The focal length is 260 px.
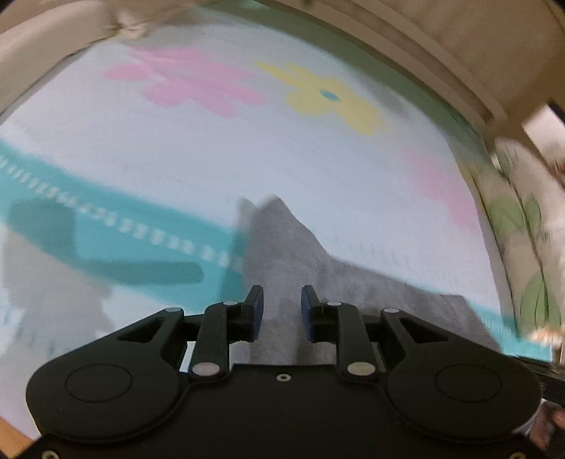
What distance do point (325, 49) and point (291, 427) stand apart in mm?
922

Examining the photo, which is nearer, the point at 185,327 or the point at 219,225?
the point at 185,327

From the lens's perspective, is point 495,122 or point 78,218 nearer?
point 78,218

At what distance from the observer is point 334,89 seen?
0.53 meters

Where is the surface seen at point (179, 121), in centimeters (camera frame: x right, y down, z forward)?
(-12.8, -14.1, 27.5)

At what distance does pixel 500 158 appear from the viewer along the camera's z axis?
0.62 metres

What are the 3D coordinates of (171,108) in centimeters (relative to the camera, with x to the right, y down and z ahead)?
(-14.7, -16.8, 28.4)

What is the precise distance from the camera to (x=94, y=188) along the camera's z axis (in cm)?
19.0

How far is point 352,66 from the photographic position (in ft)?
2.29

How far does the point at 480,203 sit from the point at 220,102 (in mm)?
737

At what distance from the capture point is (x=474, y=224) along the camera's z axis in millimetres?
521

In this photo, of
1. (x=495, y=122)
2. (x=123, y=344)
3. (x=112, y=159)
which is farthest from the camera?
(x=495, y=122)

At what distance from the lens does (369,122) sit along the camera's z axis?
1.673 ft

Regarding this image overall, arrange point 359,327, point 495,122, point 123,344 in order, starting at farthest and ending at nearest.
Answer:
1. point 495,122
2. point 359,327
3. point 123,344

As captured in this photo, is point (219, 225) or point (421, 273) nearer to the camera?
point (219, 225)

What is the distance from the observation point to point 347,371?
0.06 m

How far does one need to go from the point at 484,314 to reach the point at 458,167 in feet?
1.66

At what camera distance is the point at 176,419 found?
1.72 inches

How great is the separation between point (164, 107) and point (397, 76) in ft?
3.44

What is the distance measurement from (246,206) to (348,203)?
5.49 inches

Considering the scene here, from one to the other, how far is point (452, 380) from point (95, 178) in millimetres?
278

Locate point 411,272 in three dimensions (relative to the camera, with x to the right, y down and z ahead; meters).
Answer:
(0.167, 0.042, 0.324)

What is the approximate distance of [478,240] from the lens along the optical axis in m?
0.49
